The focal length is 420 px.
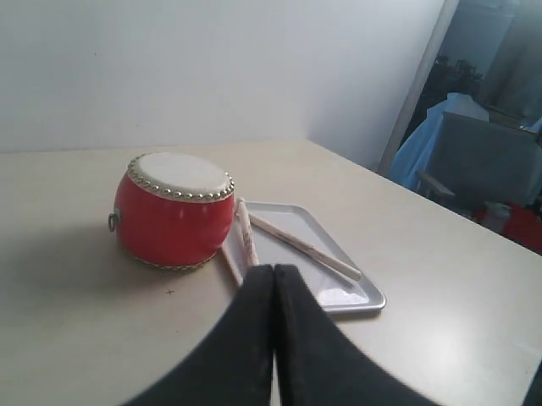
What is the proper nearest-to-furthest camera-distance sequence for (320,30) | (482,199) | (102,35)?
(102,35) → (320,30) → (482,199)

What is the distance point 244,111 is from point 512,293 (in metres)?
0.623

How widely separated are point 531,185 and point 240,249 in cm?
148.7

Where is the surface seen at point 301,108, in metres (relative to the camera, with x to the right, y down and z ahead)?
(0.085, -0.198, 1.092)

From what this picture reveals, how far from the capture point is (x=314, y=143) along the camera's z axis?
1150 mm

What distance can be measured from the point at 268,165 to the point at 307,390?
833 millimetres

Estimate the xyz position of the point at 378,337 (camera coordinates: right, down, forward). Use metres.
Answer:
(0.122, 0.172, 0.468)

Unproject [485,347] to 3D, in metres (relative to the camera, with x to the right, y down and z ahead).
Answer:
(0.258, 0.195, 0.503)

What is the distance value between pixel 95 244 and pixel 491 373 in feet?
1.540

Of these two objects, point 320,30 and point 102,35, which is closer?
point 102,35

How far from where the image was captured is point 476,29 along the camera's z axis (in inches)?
101.94

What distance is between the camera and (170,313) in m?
0.420

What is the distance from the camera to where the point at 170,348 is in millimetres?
380

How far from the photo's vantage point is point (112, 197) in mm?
601

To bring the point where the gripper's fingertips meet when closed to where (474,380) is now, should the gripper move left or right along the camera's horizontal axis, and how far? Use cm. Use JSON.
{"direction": "right", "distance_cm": 21.5}

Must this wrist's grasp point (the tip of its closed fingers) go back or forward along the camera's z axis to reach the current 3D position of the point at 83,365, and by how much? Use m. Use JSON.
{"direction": "forward", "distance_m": 0.222}

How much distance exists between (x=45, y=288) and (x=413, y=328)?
0.405 m

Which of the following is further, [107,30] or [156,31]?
[156,31]

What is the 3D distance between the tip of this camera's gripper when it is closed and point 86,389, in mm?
279

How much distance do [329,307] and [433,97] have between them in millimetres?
2052

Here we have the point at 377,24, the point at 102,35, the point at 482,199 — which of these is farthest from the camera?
the point at 482,199

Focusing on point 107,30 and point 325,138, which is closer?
point 107,30

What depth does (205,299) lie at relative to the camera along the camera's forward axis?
1.476 ft

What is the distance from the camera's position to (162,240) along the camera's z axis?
0.436m

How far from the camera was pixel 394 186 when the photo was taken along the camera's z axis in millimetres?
980

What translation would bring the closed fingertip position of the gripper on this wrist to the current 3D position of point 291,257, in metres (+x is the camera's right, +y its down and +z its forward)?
(0.029, 0.069, 0.451)

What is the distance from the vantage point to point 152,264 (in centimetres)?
46.3
